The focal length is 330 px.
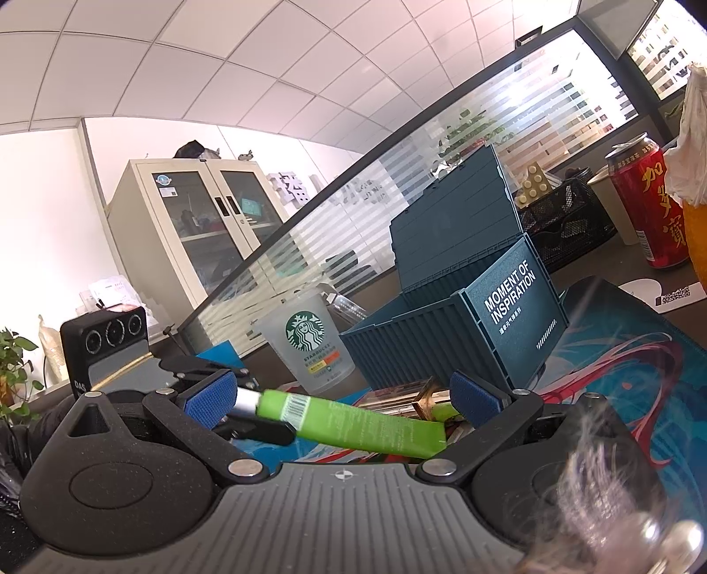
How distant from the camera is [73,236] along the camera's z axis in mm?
1236

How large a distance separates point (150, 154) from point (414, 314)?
7.230ft

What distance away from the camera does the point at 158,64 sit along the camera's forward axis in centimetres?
147.5

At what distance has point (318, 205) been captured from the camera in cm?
73.7

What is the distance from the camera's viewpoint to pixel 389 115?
4034 millimetres

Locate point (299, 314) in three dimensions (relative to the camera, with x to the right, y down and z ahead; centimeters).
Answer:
(-7.3, 4.6, 60.2)

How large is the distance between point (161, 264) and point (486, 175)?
125.3cm

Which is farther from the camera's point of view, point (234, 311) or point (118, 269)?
point (118, 269)

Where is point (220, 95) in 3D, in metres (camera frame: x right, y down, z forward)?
(-0.933, -1.531, 2.132)

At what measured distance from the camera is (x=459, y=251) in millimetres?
333

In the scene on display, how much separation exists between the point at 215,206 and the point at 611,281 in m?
1.552

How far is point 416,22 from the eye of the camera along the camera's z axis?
231.6cm

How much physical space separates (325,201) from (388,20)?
2.675 metres

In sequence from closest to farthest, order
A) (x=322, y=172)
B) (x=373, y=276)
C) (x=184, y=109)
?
(x=373, y=276) → (x=184, y=109) → (x=322, y=172)

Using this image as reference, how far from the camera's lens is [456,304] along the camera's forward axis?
0.211 meters

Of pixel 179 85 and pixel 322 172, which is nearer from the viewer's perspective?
pixel 179 85

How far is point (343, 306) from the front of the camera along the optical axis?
0.639 meters
